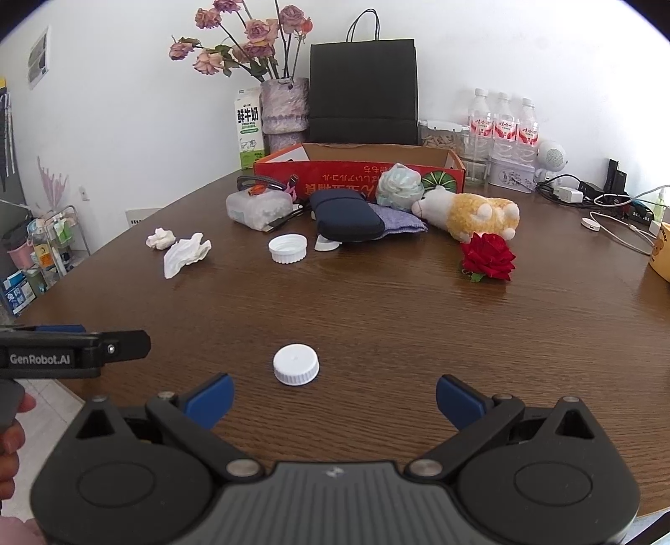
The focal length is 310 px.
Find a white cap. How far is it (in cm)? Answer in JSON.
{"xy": [296, 362], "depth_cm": 19.6}
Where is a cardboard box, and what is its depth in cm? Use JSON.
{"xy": [354, 167], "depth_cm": 41.7}
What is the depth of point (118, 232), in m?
1.23
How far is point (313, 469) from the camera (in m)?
0.06
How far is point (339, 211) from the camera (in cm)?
33.0
